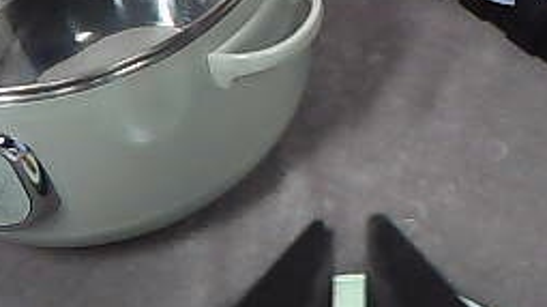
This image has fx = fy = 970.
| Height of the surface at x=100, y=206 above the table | 6cm. |
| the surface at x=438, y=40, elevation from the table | 0cm. |
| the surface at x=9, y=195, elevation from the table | 8cm. |
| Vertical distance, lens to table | 45cm. |
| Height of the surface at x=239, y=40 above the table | 12cm. |
